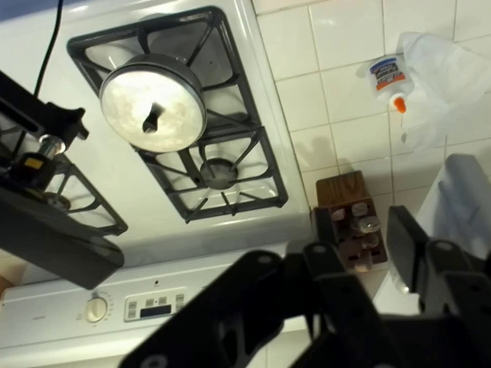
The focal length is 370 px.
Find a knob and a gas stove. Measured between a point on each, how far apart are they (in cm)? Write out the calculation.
Knob: pixel (96, 304), depth ≈ 83.4 cm
Gas stove: pixel (219, 179), depth ≈ 80.8 cm
Offset across the image ≈ 39.3 cm
Depth offset = 83.4 - 80.8 = 2.6 cm
Straight-line distance = √(offset across the image² + depth offset²) = √(39.3² + 2.6²) = 39.4 cm
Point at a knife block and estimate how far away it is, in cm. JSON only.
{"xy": [342, 192], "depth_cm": 77.6}
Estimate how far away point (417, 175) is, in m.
0.833
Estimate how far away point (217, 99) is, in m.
0.686
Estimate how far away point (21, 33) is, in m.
0.578
